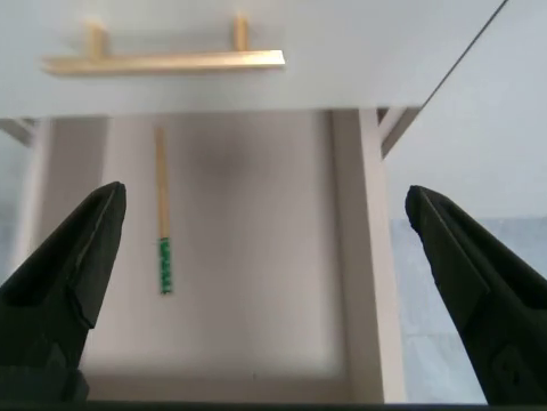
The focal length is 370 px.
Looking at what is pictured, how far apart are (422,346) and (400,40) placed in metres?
0.668

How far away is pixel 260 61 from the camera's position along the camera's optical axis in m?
0.228

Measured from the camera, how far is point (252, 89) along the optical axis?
0.961ft

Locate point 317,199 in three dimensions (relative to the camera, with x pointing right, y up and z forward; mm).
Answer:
(56, 8, 493)

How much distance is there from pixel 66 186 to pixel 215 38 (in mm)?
276

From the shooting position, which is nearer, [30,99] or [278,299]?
[30,99]

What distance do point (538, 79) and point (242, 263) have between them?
13.48 inches

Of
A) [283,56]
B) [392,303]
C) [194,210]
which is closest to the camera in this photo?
[283,56]

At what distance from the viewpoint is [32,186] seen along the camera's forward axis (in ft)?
1.174

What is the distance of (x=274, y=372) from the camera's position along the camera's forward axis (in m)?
0.434

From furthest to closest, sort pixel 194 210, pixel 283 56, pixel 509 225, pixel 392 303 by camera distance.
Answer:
pixel 509 225, pixel 194 210, pixel 392 303, pixel 283 56

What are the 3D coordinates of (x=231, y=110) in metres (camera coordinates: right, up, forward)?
(-0.036, 0.082, 0.320)

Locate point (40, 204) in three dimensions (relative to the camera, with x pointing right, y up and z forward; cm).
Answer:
(-24.0, 0.1, 36.2)

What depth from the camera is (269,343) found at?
0.444m

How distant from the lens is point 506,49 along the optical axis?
0.266 m

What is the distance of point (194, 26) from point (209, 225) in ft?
0.984

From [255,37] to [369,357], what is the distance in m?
0.308

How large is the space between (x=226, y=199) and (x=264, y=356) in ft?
0.661

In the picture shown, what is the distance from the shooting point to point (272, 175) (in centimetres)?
50.1

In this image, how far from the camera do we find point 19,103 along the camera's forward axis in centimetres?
28.5

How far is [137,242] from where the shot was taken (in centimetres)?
48.1

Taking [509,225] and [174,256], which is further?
[509,225]

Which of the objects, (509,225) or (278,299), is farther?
(509,225)
